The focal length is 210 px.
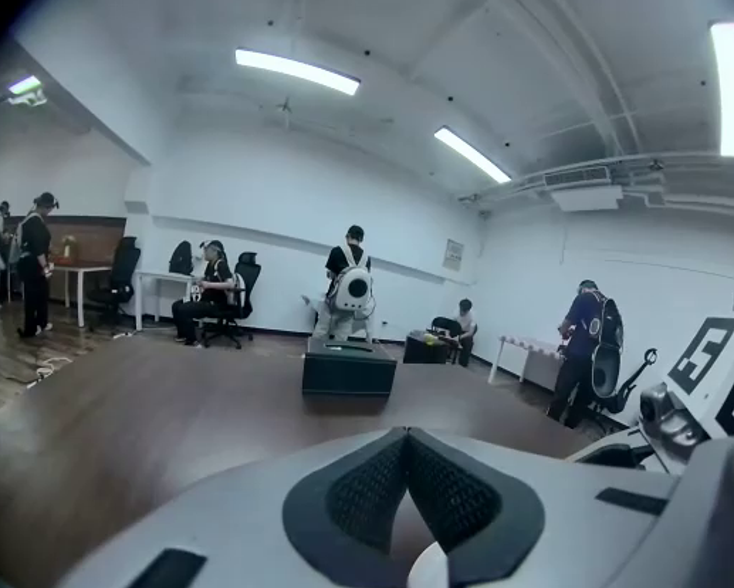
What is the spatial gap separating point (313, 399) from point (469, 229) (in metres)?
4.85

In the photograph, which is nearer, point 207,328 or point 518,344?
point 518,344

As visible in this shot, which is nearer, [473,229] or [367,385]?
[367,385]

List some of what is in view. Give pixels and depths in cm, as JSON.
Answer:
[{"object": "box", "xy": [349, 372], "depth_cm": 48.7}]

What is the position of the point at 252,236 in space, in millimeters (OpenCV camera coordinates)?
(-1805, -913, 3258)

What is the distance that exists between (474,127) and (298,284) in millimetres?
3611

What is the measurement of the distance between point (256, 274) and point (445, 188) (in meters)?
3.75

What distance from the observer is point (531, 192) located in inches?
121.92

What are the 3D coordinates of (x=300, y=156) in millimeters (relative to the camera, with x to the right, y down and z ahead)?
(-1121, -2212, 3241)

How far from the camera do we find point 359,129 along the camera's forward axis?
3126mm

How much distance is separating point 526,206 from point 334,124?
3810mm

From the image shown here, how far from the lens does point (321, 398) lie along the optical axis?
1.580 feet

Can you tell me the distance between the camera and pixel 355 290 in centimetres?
211.4

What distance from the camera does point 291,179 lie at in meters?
3.27

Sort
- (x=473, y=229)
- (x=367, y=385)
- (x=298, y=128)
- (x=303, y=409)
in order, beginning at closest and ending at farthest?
(x=303, y=409), (x=367, y=385), (x=298, y=128), (x=473, y=229)

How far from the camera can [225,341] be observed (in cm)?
276.7

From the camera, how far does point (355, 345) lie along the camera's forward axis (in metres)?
0.57

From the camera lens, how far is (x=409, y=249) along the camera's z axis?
400.9 centimetres
